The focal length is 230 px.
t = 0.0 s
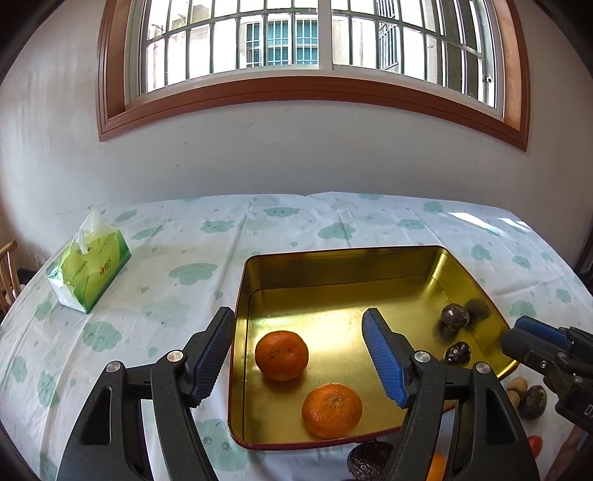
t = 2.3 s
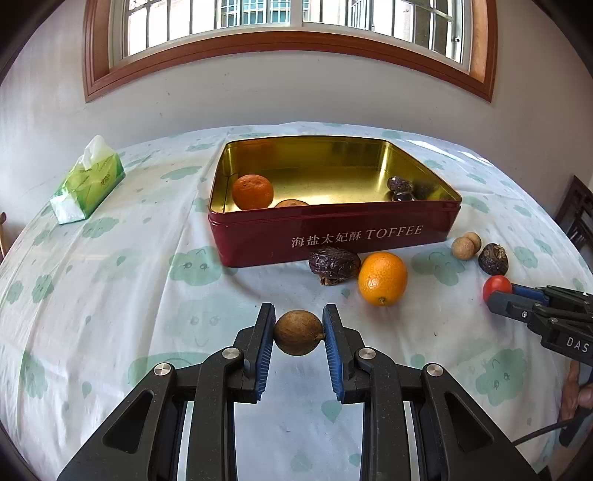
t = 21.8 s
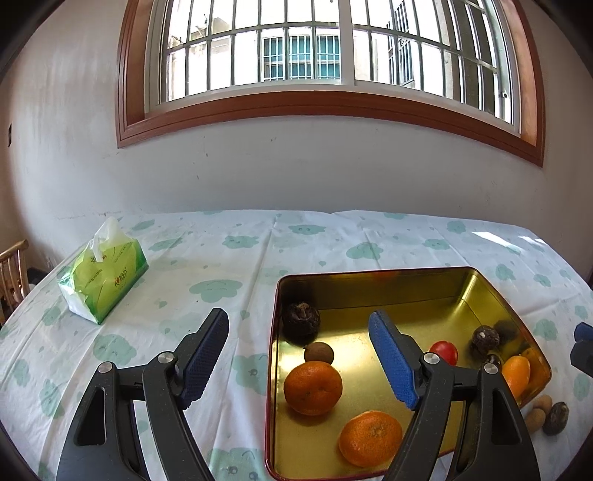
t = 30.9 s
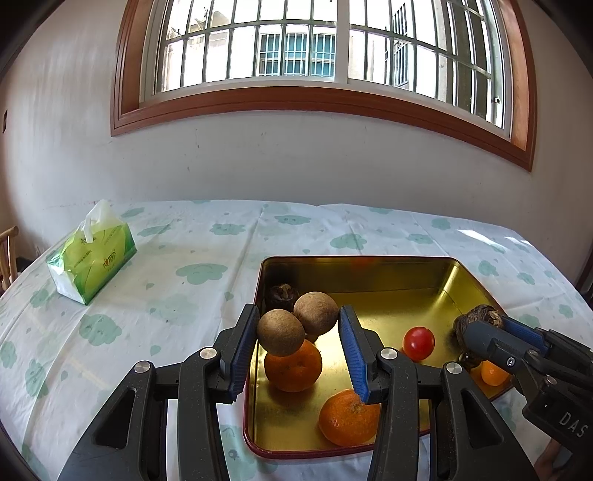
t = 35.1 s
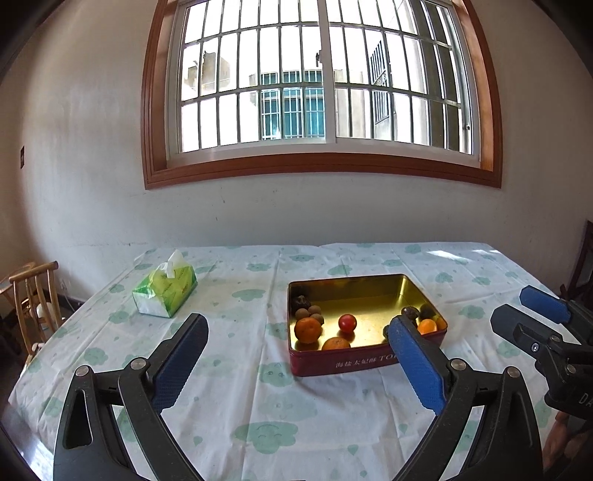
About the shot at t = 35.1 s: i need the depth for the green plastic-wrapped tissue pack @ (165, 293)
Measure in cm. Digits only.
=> 38.2
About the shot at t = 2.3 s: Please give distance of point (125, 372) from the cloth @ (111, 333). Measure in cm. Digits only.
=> 3.7
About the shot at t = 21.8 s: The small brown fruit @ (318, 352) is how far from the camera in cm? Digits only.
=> 17.1
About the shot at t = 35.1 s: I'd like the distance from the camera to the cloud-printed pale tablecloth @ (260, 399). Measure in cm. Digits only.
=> 23.8
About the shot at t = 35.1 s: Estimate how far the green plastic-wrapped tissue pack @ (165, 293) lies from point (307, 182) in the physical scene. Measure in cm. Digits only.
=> 56.5
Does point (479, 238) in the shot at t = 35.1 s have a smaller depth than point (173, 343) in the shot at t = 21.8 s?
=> No
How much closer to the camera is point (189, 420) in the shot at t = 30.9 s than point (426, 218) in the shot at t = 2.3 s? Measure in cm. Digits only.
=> 13.4
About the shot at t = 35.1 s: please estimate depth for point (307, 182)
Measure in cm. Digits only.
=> 75.4
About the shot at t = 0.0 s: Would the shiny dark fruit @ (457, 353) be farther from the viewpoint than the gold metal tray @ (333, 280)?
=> No
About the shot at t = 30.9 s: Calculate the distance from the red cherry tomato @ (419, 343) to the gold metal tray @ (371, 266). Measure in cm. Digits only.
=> 9.8
